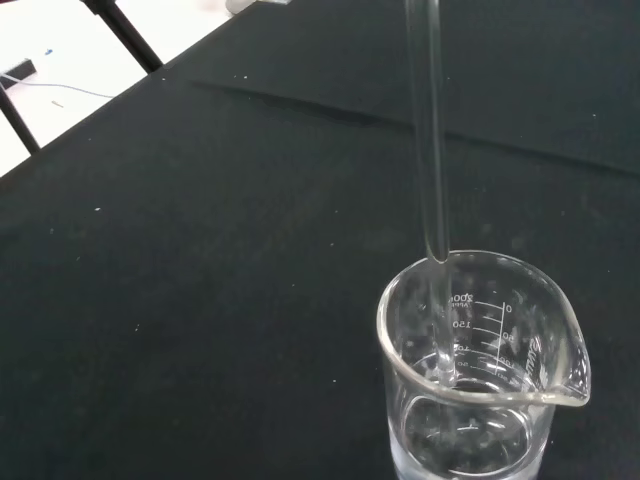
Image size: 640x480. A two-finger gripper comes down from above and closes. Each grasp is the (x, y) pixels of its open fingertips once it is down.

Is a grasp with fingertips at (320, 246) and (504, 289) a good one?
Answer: No

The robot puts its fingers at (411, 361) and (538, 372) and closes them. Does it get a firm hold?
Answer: No

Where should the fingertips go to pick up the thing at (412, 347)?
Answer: [[356, 349], [604, 386]]

